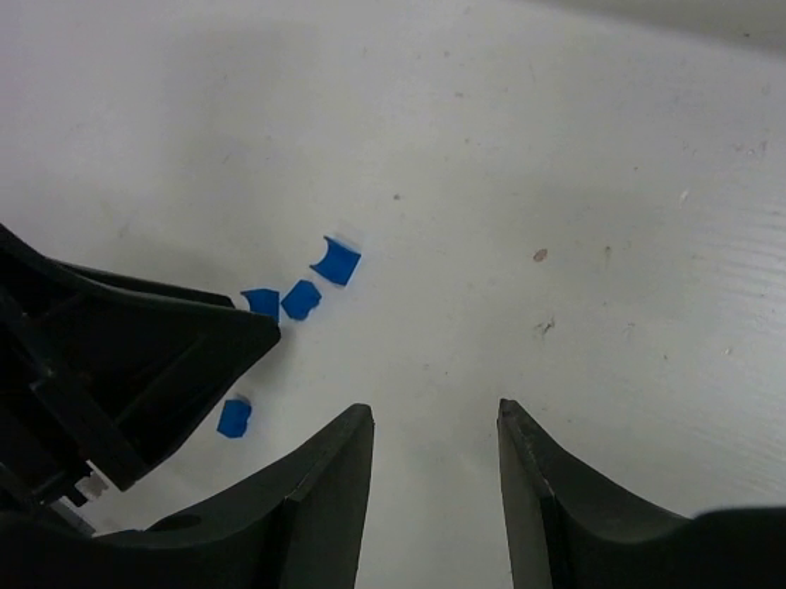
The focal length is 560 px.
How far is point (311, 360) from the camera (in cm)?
25.0
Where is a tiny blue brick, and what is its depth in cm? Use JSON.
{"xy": [236, 409], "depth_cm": 26.1}
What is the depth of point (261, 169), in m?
0.274
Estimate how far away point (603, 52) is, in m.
0.202
